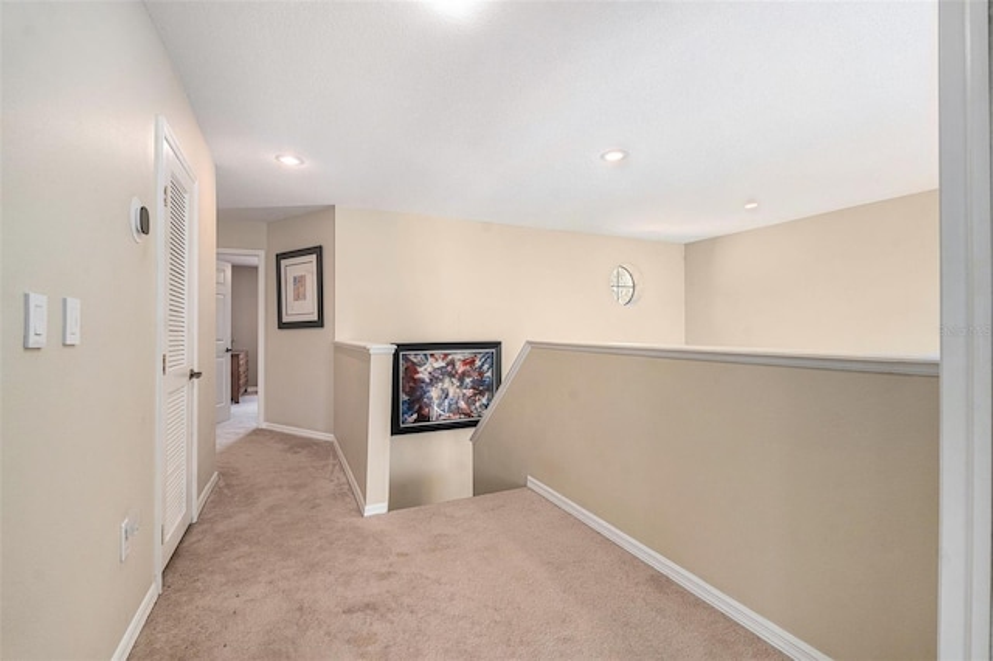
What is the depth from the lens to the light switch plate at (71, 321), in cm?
111.3
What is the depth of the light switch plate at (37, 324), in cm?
95.8
